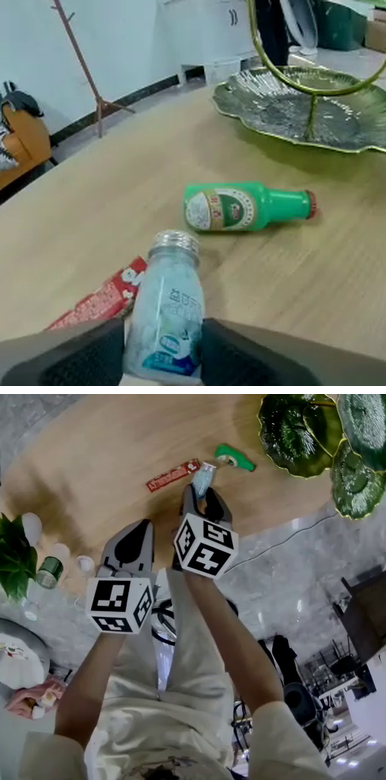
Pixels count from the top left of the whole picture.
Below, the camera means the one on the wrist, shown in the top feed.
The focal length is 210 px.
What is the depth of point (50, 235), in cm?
21.4
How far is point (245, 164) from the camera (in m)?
0.205
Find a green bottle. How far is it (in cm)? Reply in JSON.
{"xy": [244, 204], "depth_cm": 13.4}
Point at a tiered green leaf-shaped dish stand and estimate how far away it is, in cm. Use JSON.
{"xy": [321, 109], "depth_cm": 21.5}
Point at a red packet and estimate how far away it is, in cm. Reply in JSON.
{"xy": [94, 302], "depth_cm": 13.8}
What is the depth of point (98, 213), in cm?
21.5
